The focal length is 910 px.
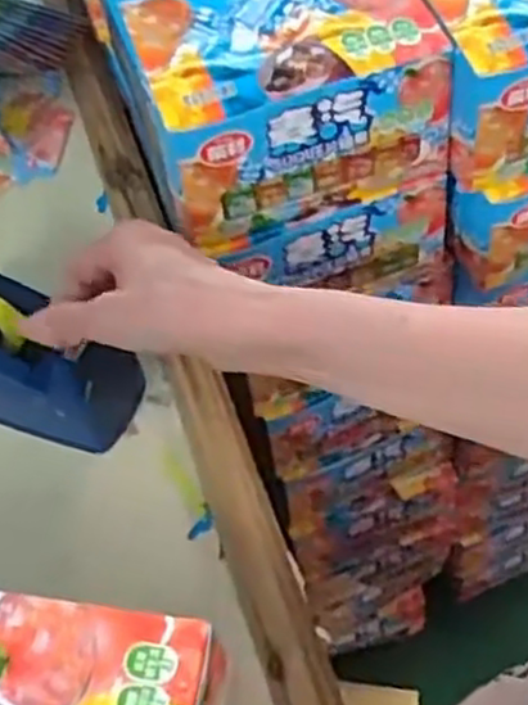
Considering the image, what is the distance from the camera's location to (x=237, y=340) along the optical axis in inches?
15.41

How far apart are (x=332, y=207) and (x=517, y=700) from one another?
276mm

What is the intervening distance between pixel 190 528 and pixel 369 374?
148 millimetres

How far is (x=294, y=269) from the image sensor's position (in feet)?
1.737

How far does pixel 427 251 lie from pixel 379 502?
0.291m

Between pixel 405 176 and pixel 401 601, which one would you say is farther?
pixel 401 601

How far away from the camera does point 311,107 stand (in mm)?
445

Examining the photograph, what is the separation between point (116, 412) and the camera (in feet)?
1.596

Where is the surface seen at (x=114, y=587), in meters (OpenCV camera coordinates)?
(-0.075, 0.118, 0.487)

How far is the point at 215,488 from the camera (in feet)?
1.601

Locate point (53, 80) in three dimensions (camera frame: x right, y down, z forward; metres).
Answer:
(-0.156, -0.202, 0.668)

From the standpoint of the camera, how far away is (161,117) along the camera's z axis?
43.6 cm

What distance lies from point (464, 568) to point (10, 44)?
2.313 ft

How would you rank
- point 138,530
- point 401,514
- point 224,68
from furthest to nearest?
point 401,514, point 138,530, point 224,68

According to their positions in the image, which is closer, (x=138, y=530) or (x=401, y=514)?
(x=138, y=530)

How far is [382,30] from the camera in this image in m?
0.451

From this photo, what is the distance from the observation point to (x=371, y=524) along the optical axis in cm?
80.2

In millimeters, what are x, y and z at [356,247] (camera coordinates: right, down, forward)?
(55, -63, 534)

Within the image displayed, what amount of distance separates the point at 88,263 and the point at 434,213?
210mm

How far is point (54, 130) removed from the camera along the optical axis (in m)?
0.644

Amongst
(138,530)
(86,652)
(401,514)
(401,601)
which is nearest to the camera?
(86,652)

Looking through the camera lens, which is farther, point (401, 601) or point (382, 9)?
point (401, 601)

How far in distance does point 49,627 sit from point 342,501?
423 mm
